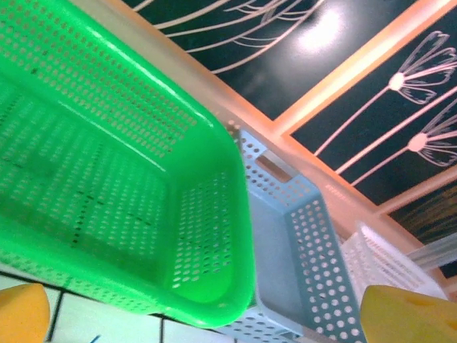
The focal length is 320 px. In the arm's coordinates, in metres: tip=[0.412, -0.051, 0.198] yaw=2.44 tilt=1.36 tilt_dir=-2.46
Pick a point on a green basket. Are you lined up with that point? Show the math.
Green basket: pixel (92, 178)
Spot straight below the gripper: below the picture
Gap right in the picture ≈ 0.001 m
Gap up in the picture ≈ 0.206 m
Picture right, in the arm's axes = (cos(yaw), sin(yaw)) = (cos(2.44), sin(2.44)) = (-0.764, 0.645)
Picture up, in the arm's axes = (-sin(yaw), cos(yaw)) = (-0.645, -0.764)
Move = gap right × picture right + gap up × picture up = 0.001 × (-0.764, 0.645) + 0.206 × (-0.645, -0.764) = (-0.134, -0.157) m
New position = tip + move = (0.412, -0.051) + (-0.134, -0.157) = (0.278, -0.208) m
Length of the move = √((-0.134)² + (-0.157)²) = 0.206 m
Lined up (within 0.02 m)? 0.206 ≥ 0.02, so no
